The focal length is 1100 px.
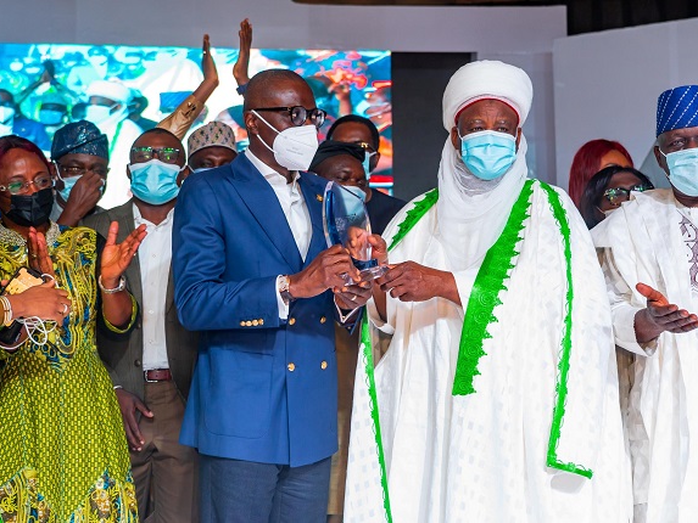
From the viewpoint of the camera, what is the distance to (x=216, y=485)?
3459 millimetres

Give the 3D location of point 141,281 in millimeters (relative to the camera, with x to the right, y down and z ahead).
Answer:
(-830, 81, 4389)

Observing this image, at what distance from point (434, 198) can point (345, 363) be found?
32.6 inches

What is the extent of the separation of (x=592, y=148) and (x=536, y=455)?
2.74 metres

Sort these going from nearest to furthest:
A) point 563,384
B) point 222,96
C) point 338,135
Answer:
point 563,384 → point 338,135 → point 222,96

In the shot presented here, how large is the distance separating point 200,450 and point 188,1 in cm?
411

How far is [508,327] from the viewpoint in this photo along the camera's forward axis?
3.49 m

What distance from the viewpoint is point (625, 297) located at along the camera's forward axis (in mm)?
3799

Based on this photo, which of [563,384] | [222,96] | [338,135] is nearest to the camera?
[563,384]

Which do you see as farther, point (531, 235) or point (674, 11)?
point (674, 11)

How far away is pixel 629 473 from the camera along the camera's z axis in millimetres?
3681

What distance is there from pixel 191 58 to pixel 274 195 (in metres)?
3.52

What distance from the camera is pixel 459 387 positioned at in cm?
347

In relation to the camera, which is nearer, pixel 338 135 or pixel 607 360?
pixel 607 360

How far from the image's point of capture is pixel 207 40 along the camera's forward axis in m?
6.34

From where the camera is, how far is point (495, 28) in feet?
24.2

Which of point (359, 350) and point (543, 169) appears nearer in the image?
point (359, 350)

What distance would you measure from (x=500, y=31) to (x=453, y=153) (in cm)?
394

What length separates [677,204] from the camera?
3.87 m

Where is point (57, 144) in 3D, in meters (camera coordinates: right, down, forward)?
(-1.38, -0.56, 5.20)

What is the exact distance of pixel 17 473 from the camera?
345cm

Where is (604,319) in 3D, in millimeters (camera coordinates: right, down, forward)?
(813, 184, 3516)

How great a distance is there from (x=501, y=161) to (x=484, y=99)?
0.23 m
